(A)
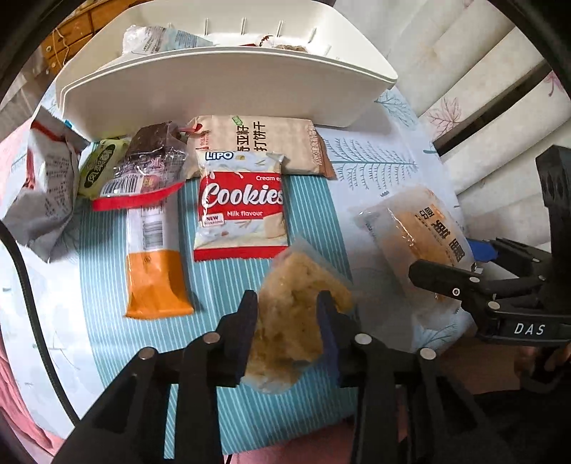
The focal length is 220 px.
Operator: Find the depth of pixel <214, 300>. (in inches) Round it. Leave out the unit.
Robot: 6
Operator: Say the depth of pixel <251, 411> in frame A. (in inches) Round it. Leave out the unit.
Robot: 5
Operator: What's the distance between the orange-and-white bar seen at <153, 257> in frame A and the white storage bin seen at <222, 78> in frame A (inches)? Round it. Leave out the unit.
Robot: 5
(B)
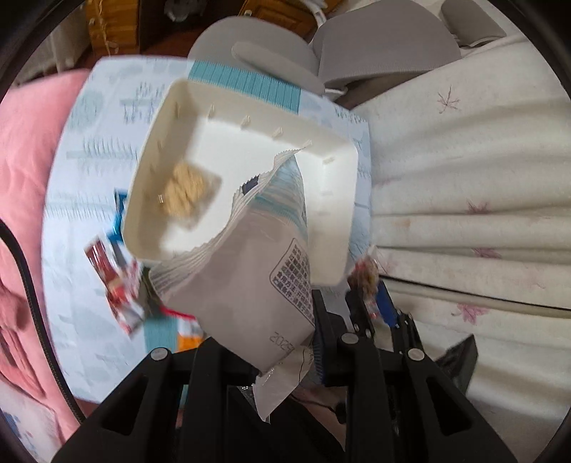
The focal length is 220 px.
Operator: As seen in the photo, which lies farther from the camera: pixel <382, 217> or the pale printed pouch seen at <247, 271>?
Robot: pixel <382, 217>
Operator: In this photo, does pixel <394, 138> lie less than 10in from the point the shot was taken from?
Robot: No
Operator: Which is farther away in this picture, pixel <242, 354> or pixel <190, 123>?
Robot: pixel <190, 123>
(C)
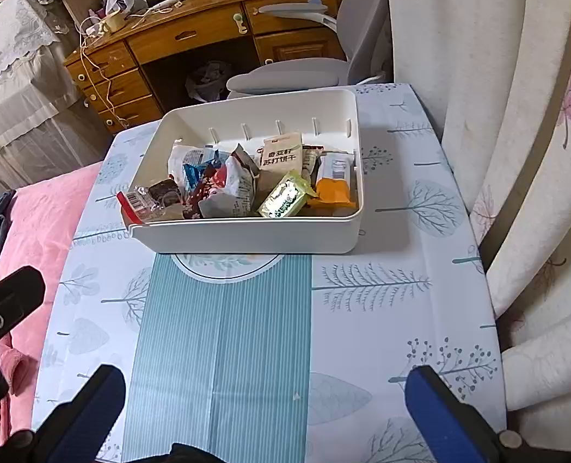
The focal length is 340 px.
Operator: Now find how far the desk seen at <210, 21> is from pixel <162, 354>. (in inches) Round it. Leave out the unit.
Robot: 46
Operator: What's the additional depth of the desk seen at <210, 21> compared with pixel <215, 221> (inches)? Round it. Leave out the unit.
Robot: 27
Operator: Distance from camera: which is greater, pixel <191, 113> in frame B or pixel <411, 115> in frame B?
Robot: pixel <411, 115> in frame B
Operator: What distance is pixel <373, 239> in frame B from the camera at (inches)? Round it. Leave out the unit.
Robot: 19
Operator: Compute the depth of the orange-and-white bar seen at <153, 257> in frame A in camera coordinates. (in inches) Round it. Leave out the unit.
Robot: 5
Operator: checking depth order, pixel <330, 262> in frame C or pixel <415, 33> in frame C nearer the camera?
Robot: pixel <330, 262> in frame C
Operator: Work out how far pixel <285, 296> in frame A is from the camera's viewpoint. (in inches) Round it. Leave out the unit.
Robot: 5
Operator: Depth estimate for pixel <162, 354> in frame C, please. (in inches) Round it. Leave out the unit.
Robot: 15
